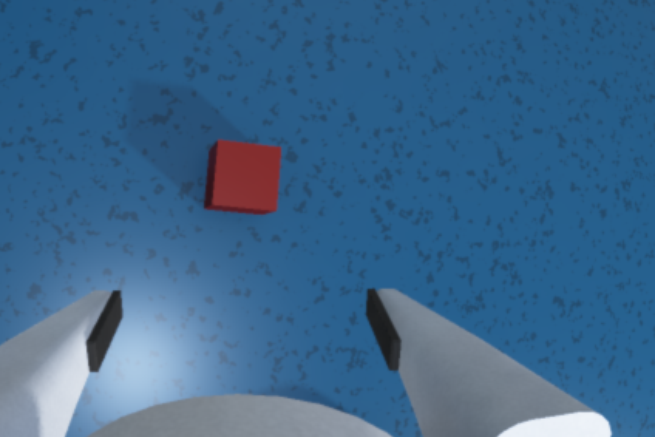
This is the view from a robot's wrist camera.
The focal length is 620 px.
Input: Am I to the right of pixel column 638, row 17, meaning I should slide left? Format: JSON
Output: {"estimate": false}
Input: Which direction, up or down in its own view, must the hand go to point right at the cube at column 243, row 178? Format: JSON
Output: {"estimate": "up"}
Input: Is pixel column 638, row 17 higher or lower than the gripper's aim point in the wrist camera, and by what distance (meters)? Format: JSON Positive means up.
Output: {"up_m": 0.096}
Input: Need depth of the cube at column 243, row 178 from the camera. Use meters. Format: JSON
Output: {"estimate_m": 0.263}
